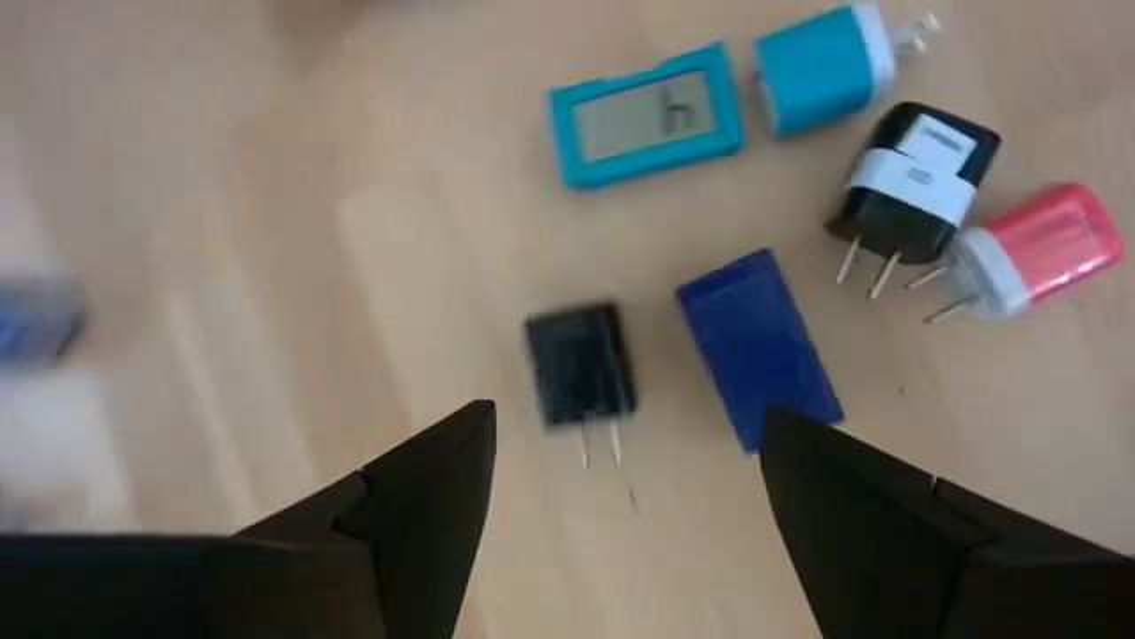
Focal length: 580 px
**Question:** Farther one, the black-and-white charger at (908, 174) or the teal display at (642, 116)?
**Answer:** the teal display

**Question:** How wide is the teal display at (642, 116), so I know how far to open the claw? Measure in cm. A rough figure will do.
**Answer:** 3 centimeters

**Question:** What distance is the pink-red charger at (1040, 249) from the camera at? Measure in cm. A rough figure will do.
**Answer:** 16 centimeters

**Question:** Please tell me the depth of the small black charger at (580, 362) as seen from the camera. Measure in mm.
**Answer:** 184 millimeters

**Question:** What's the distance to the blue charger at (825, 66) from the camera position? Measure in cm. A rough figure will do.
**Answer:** 17 centimeters

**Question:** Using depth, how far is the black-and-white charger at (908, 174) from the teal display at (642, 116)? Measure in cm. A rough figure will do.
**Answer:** 9 centimeters

